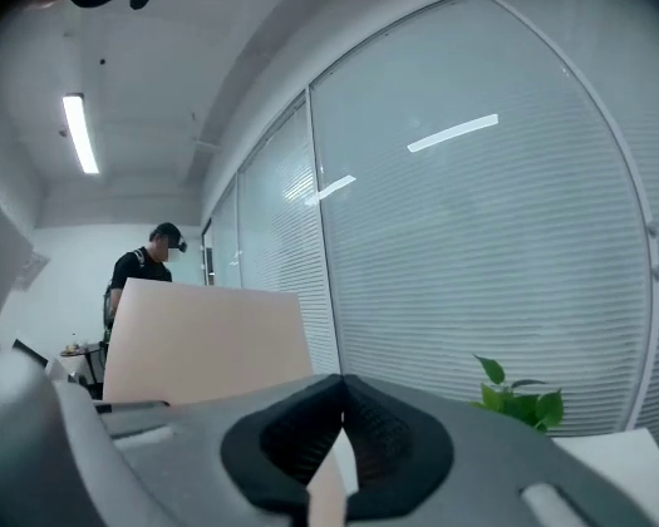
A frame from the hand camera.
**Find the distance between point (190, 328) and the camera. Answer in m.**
Approx. 0.192 metres.

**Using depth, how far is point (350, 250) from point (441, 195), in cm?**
Approx. 37.7 centimetres.

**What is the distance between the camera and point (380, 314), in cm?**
Approx. 63.9 centimetres.

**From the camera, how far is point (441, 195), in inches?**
Approx. 19.5 inches.

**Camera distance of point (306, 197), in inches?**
Approx. 36.9 inches.

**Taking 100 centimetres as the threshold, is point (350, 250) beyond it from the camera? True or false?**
False.

